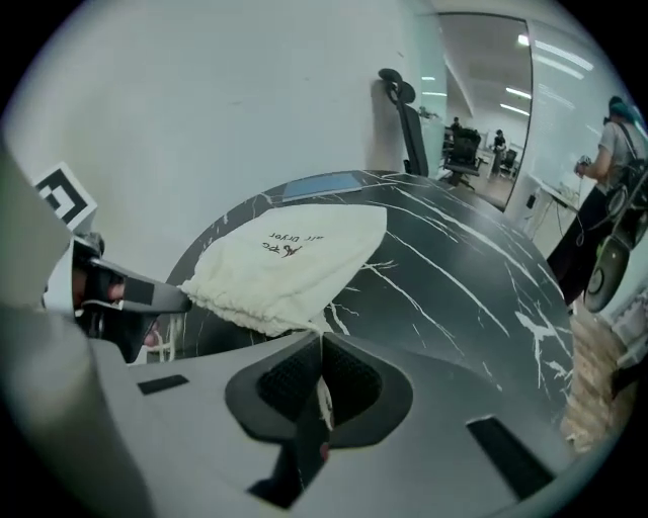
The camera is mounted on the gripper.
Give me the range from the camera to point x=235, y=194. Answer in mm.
I'd say 423 mm.
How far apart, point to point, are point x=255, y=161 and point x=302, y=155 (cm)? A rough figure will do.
It's about 18 cm.
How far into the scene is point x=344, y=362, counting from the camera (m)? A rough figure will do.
The depth is 0.08 m.
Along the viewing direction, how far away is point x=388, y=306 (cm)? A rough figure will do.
I'd say 15 cm.
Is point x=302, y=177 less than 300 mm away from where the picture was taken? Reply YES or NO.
NO
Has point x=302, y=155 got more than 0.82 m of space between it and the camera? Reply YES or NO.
NO
